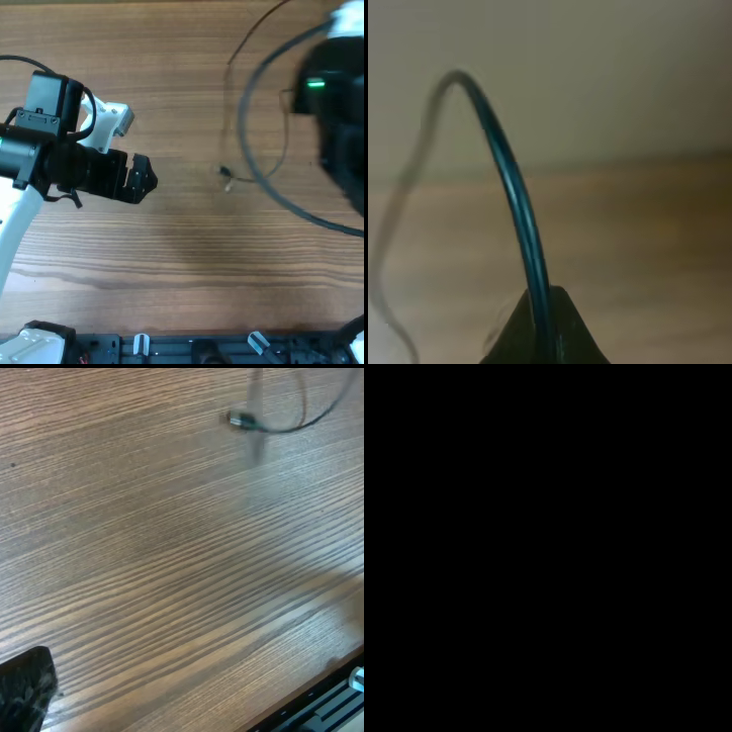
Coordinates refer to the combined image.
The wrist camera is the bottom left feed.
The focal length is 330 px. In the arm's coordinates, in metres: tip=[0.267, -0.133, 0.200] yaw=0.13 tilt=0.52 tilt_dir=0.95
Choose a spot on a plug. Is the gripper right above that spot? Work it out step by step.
Plug: at (240, 419)
Going straight down, the gripper lands at: (126, 568)
Gap right in the image ≈ 0.113 m
Gap up in the image ≈ 0.145 m
Image right, in the arm's axes = (cos(yaw), sin(yaw)) = (cos(0.13), sin(0.13)) = (0.992, 0.130)
Image up, in the arm's axes = (-sin(yaw), cos(yaw)) = (-0.130, 0.992)
Move = gap right × image right + gap up × image up = 0.113 × (0.992, 0.130) + 0.145 × (-0.130, 0.992) = (0.093, 0.159) m
New position = tip + move = (0.267, -0.133) + (0.093, 0.159) = (0.360, 0.026) m
Length of the move = √(0.093² + 0.159²) = 0.184 m
Lined up (within 0.02 m)? 0.184 ≥ 0.02, so no
